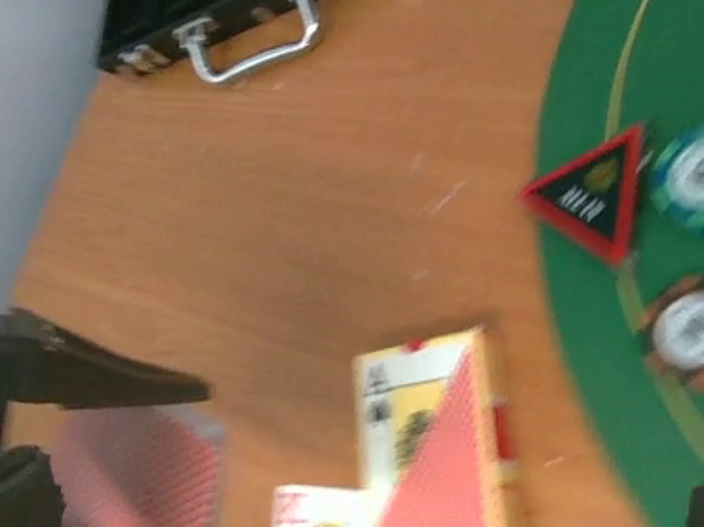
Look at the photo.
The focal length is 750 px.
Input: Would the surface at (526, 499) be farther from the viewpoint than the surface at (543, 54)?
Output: no
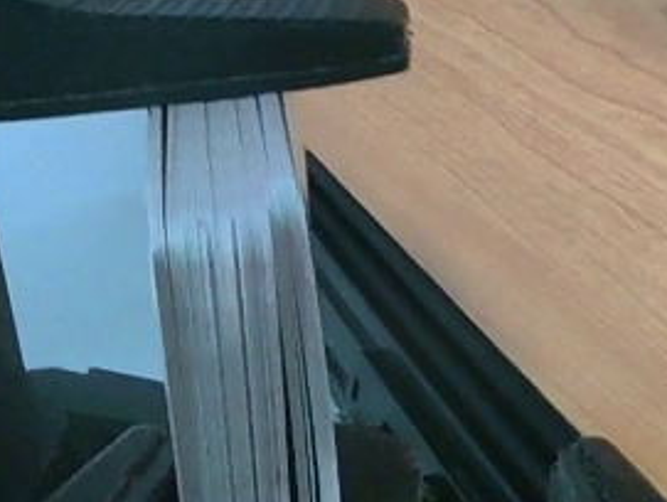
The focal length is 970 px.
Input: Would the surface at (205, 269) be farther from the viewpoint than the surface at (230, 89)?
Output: no
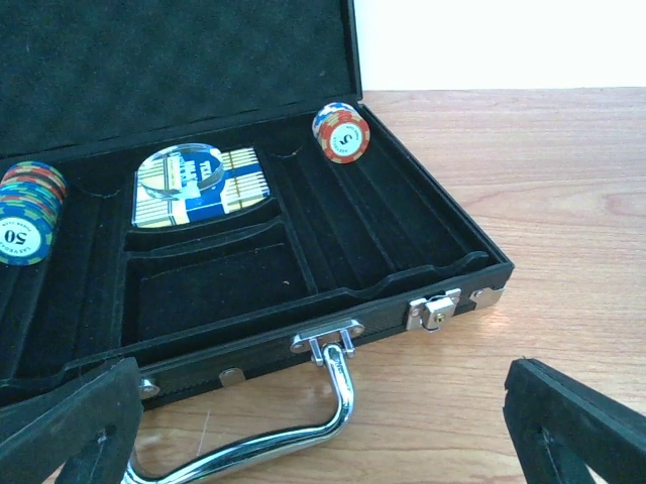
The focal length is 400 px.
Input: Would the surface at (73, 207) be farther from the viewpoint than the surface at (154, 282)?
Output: yes
